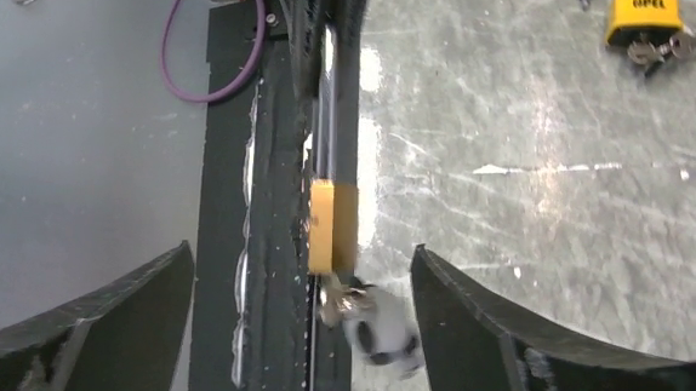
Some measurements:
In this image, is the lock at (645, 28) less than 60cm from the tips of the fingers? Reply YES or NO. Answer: YES
